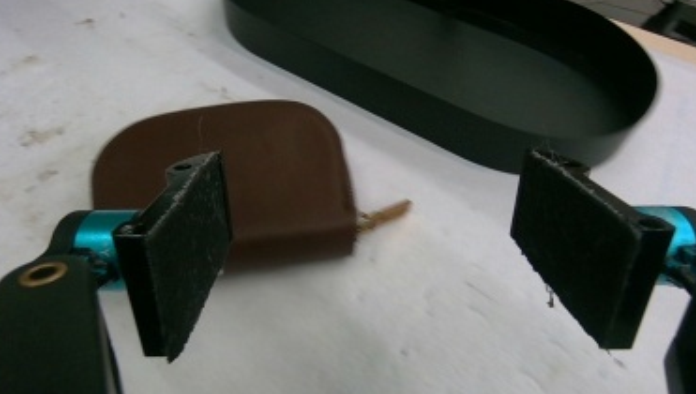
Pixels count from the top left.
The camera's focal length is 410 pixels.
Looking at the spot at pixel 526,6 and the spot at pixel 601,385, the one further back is the spot at pixel 526,6.
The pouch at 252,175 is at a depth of 17.0 centimetres.
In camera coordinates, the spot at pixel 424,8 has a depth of 32.6 centimetres.
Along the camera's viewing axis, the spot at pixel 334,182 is 17.2 centimetres out.
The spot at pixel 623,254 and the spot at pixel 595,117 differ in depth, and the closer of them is the spot at pixel 623,254.
